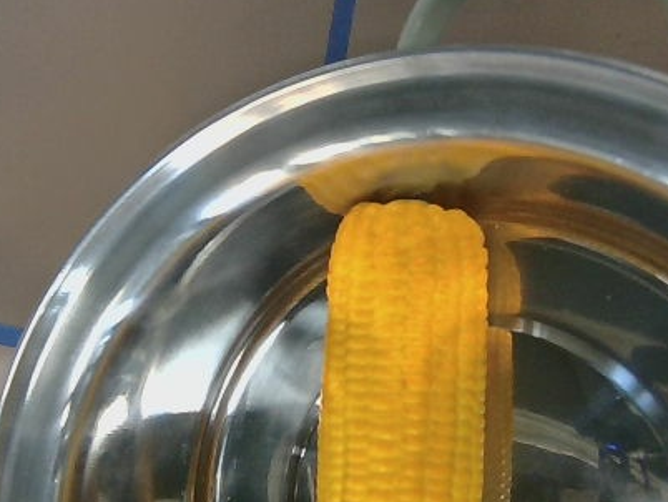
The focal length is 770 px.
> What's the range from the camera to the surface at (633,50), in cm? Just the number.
29.7
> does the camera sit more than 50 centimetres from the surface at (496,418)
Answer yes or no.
No
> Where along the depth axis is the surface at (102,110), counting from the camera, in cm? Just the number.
38.5
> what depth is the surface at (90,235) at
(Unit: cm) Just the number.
21.1
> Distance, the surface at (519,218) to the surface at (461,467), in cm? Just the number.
7.1
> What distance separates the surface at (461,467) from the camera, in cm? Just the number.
20.5
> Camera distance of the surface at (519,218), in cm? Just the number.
22.1
